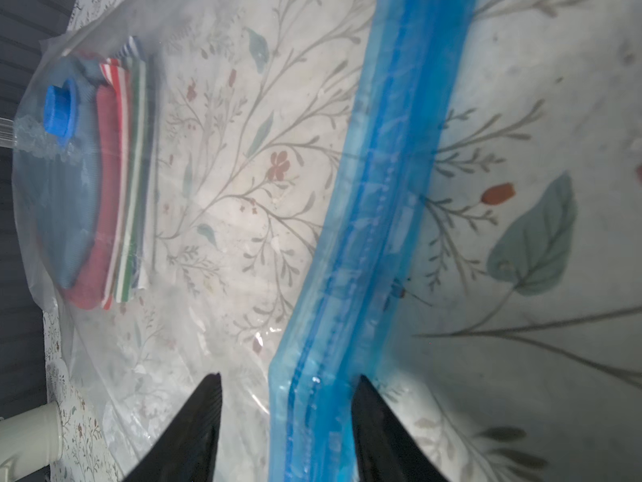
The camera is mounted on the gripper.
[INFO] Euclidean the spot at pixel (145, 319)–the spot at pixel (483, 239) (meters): 0.261
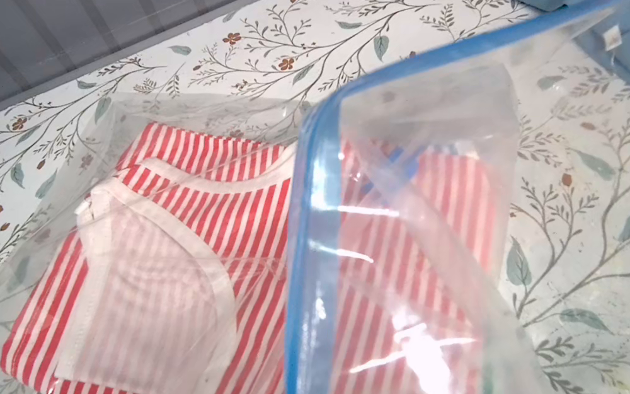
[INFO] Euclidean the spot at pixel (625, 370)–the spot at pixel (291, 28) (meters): 0.374
